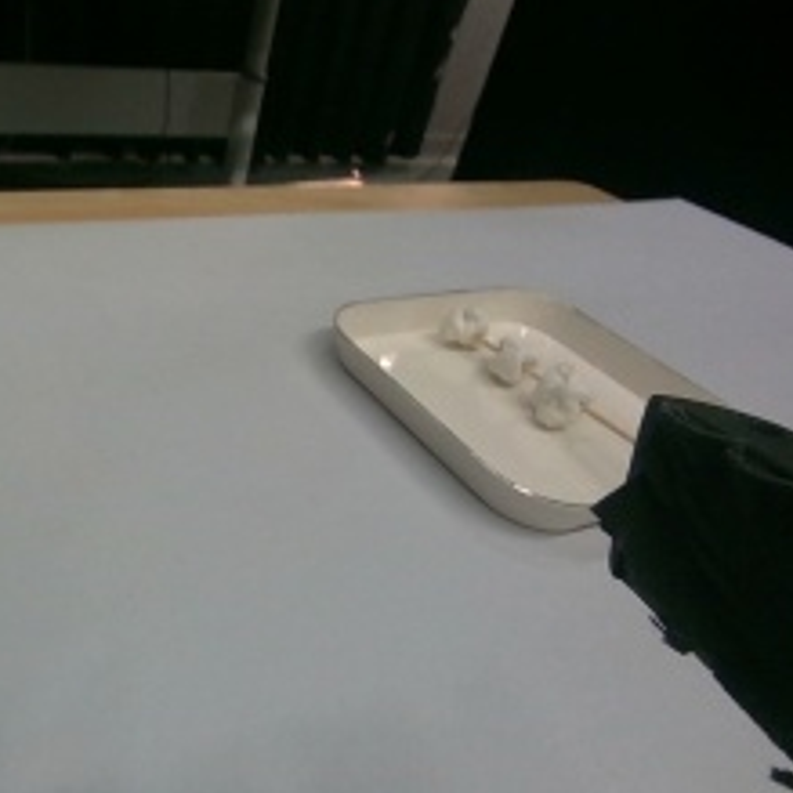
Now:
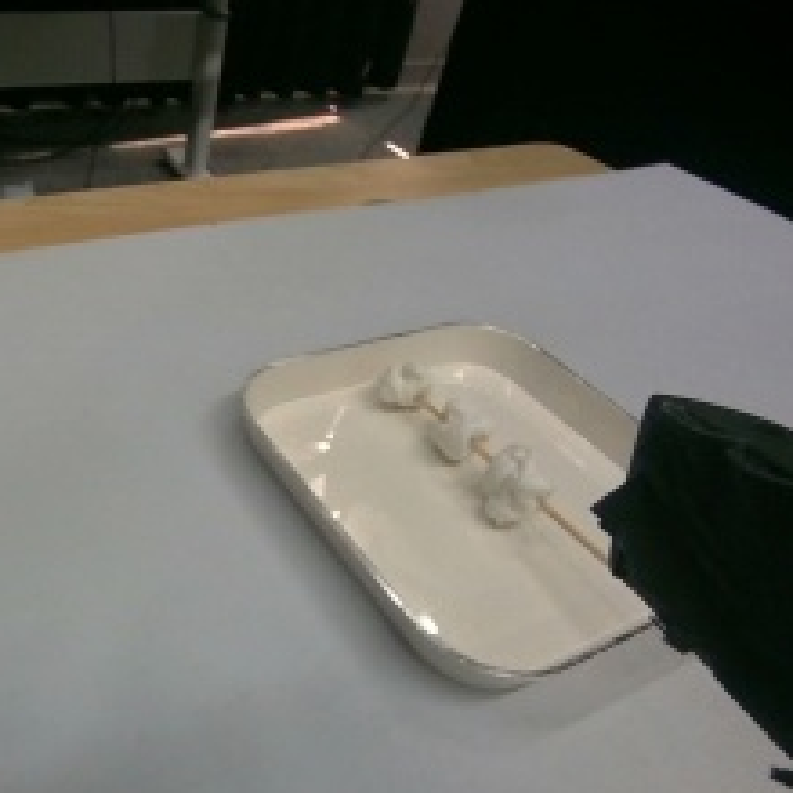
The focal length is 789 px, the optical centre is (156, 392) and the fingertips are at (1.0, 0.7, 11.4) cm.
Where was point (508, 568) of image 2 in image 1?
[558, 459]
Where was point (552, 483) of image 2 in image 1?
[593, 393]
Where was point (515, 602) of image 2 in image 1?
[565, 480]
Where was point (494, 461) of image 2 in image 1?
[543, 378]
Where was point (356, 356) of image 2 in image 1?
[423, 306]
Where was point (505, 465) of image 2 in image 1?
[552, 379]
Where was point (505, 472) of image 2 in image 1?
[553, 384]
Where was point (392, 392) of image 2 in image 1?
[455, 332]
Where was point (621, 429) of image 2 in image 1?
[647, 374]
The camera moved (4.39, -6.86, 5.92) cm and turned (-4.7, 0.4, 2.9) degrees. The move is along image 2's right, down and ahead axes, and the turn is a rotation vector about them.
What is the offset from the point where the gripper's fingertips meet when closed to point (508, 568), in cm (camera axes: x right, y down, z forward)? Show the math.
In image 1: (558, 459)
Lens distortion: small
Corrected for the turn = (558, 459) rotated by (4.7, -0.4, -2.9) degrees = (551, 374)
Parallax in y = 374 − 568 = -194 px
Pixels from centre = 374 − 392 = -18 px
Depth = (focal length × move down − pixels from centre × move ahead) / parallax = (789 × (-6.86) − (-18) × 5.92) / (-194) = (-5412.54 − (-106.56)) / (-194) = -5305.98 / (-194) = 27.4 cm
Right of the camera ≈ 12.3 cm
Down from the camera ≈ 6.2 cm
Offset = (right, down, depth) − fingertips = (12.3, 6.2, 27.4) − (1.0, 0.7, 11.4) = (11.3, 5.5, 16.0) cm
If I closed now, would that point be between the fingertips? no
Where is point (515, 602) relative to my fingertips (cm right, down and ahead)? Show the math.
In image 1: (565, 480)
Lens distortion: small
Corrected for the turn = (565, 480) rotated by (4.7, -0.4, -2.9) degrees = (558, 394)
Parallax in y = 394 − 602 = -208 px
Pixels from centre = 394 − 392 = 2 px
Depth = (focal length × move down − pixels from centre × move ahead) / parallax = (789 × (-6.86) − 2 × 5.92) / (-208) = (-5412.54 − 11.84) / (-208) = -5424.38 / (-208) = 26.1 cm
Right of the camera = (x − centre x) × depth / focal length = (515 − 156) × 26.1 / 789 = 11.9 cm
Down from the camera = (y − centre y) × depth / focal length = (602 − 392) × 26.1 / 789 = 6.9 cm
Offset = (right, down, depth) − fingertips = (11.9, 6.9, 26.1) − (1.0, 0.7, 11.4) = (10.9, 6.2, 14.7) cm
If I closed now, would that point be between the fingertips? no
